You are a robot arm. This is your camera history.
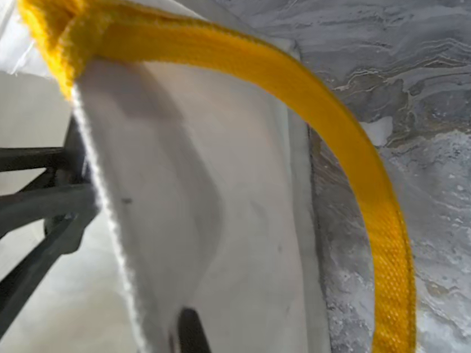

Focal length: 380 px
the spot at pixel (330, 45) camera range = 11 in
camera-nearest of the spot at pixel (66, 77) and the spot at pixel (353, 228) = the spot at pixel (66, 77)
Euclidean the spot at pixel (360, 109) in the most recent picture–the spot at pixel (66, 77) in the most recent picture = 9 in
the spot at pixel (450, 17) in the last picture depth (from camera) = 10 in
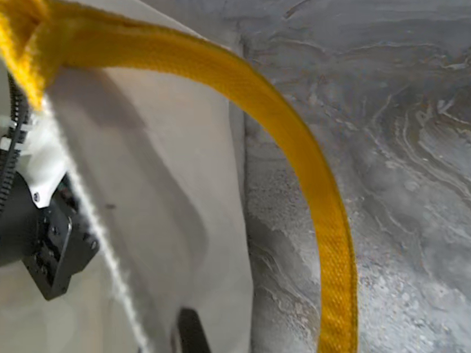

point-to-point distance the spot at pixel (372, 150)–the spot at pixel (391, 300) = 3 in
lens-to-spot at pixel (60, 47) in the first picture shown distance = 3 in
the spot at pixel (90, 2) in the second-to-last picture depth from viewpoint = 3 in
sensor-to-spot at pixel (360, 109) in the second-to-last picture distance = 11 in
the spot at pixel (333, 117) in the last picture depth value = 11 in
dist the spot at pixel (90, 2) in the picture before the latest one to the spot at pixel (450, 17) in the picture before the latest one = 10 in
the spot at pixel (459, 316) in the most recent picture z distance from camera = 9 in
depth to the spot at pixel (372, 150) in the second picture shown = 10 in
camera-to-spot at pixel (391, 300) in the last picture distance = 10 in
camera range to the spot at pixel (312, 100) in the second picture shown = 11 in
